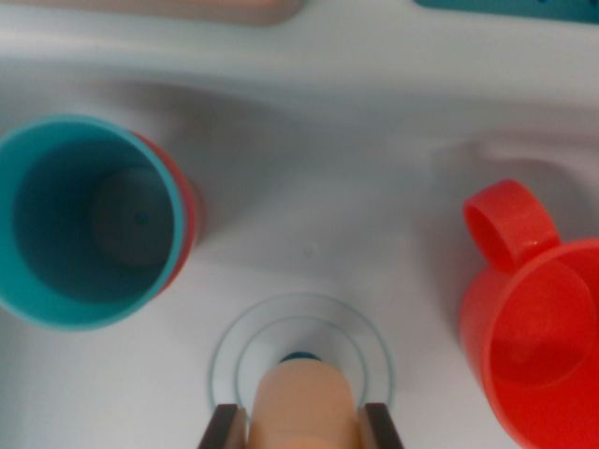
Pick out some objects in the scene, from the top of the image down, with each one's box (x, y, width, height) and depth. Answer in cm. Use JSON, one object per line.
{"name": "teal plastic cup", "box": [0, 116, 189, 214], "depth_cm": 16.3}
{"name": "red cup", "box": [460, 180, 139, 269], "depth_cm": 18.2}

